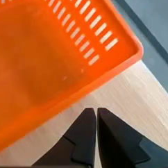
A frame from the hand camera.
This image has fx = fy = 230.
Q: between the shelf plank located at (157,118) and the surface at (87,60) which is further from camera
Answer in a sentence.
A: The shelf plank located at (157,118) is further.
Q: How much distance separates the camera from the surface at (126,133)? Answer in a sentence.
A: The depth is 7.9 cm.
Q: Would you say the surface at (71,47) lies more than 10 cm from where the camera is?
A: yes
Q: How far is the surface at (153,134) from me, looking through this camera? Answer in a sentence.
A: The camera is 36.2 cm from the surface at (153,134).
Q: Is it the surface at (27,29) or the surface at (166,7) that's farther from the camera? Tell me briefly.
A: The surface at (166,7).
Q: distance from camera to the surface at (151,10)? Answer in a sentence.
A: Its depth is about 163.9 cm.
